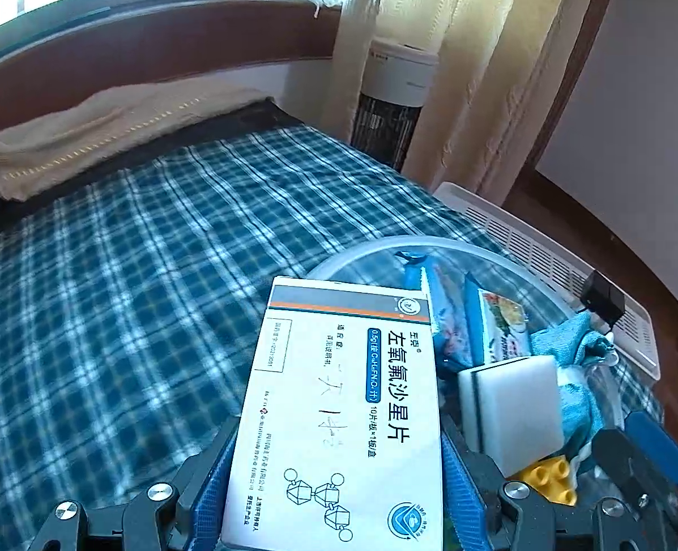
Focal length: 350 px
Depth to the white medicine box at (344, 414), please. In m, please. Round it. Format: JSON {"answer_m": 0.10}
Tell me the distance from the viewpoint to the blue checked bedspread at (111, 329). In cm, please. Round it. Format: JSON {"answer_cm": 18}
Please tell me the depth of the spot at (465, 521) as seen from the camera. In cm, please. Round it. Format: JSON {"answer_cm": 7}
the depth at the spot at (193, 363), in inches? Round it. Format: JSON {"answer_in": 7}
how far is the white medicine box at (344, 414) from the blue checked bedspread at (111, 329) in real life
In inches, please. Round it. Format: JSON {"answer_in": 7}
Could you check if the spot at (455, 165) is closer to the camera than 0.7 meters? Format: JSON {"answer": false}
